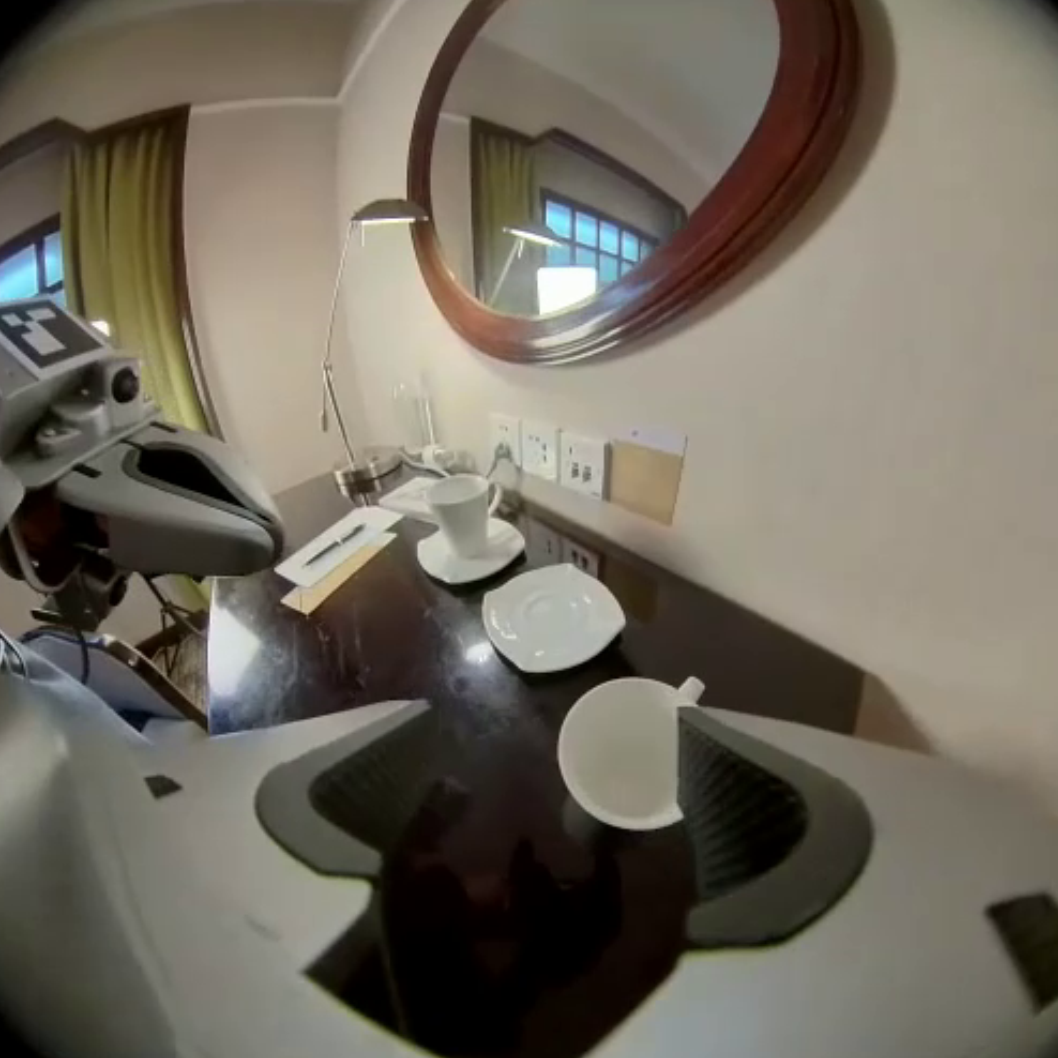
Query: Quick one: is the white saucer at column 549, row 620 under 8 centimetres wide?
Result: no
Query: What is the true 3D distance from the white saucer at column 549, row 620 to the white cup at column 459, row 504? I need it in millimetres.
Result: 170 millimetres
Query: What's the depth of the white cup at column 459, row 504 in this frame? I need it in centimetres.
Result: 37 centimetres
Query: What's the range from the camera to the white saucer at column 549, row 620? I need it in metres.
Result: 0.34 metres
